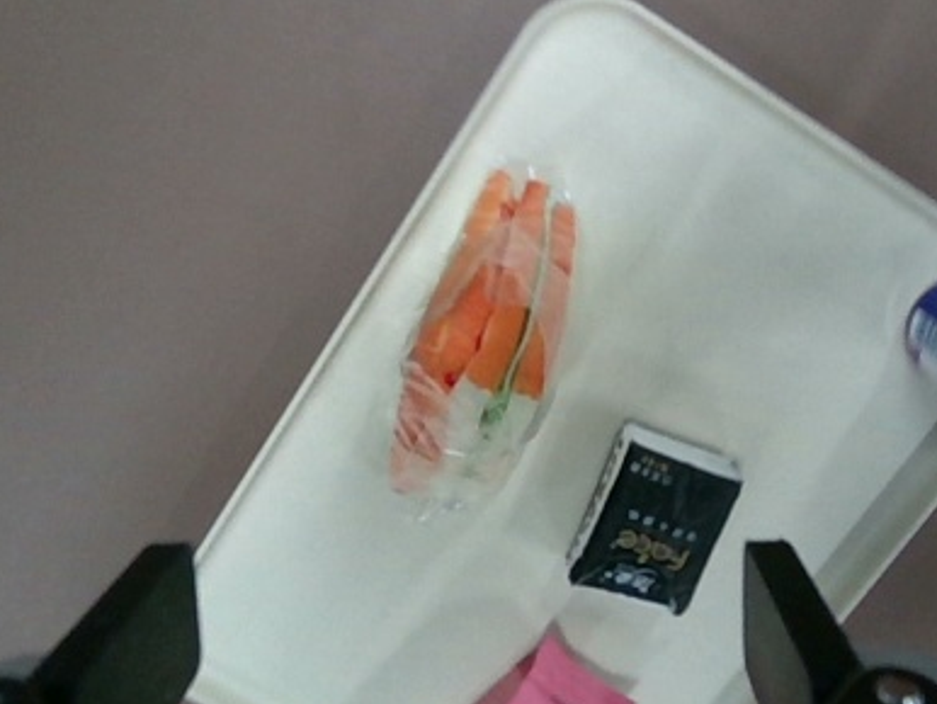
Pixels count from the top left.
Query: From where the fingers are now, what move reaches the tray at 756,263? Give all three directions. No need to be exact.
Result: 101 mm to the right, 8 mm up and 247 mm forward
